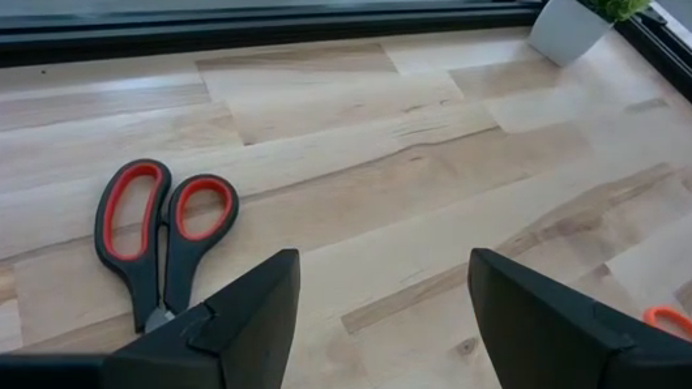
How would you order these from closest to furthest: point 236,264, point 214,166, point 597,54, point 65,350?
1. point 65,350
2. point 236,264
3. point 214,166
4. point 597,54

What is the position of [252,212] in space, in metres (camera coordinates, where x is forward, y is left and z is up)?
(0.269, 0.059, -0.011)

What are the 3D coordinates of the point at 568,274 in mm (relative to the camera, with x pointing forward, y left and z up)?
(318, -169, -61)

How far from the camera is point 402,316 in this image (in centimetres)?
26.1

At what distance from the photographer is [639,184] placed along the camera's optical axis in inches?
16.01

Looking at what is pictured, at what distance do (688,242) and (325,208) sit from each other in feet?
1.125

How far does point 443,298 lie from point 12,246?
246 millimetres

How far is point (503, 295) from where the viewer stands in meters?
0.088

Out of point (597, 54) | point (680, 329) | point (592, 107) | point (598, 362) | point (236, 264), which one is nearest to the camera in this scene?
point (598, 362)

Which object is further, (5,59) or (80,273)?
(5,59)

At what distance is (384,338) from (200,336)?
0.204 metres

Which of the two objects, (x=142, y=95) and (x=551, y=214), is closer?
(x=142, y=95)

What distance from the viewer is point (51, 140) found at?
0.254m

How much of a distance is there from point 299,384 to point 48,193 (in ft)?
0.573

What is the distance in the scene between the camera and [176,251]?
0.761 feet

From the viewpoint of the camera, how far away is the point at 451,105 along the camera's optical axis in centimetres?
38.6

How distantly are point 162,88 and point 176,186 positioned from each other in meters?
0.084

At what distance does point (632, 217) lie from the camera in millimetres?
377

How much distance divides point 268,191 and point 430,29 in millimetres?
272

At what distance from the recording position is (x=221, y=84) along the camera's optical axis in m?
0.320

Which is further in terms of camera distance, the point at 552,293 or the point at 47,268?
the point at 47,268

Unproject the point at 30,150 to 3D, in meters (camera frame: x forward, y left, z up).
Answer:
(0.247, 0.185, 0.026)

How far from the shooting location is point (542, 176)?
370mm
